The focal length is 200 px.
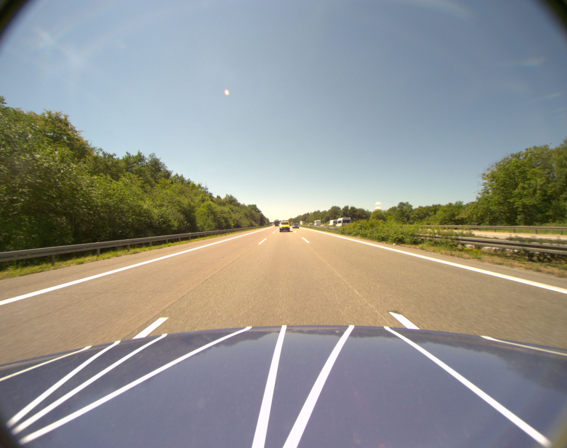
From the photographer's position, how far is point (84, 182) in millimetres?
15551

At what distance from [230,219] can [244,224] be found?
1731 centimetres

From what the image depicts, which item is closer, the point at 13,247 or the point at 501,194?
the point at 13,247

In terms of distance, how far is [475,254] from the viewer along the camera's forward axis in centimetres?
834

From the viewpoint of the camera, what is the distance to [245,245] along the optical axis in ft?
51.1

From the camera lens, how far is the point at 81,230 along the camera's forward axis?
16.1 m

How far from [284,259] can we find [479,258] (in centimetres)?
752

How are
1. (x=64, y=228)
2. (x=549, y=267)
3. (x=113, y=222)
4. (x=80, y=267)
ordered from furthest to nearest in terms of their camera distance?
(x=113, y=222), (x=64, y=228), (x=80, y=267), (x=549, y=267)

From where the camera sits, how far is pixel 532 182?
86.7 ft

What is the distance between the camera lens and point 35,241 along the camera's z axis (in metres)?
11.6

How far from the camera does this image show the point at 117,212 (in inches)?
753

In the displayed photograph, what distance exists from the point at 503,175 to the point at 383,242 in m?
30.3

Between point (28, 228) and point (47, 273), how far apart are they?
741 cm

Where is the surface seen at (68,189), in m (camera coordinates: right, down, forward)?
(-15.10, -2.53, 13.92)

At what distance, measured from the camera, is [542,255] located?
20.4 feet

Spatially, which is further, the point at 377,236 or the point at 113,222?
the point at 113,222

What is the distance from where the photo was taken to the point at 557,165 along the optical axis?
1155 inches

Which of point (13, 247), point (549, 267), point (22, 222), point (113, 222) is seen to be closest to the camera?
point (549, 267)

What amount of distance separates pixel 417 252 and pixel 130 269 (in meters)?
13.2

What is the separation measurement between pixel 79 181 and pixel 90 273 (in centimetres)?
946

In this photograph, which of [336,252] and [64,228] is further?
[64,228]

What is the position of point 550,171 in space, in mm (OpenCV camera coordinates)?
(39109, -8081, 29274)

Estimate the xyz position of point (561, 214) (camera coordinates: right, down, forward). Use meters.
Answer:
(34.46, -1.46, 24.79)
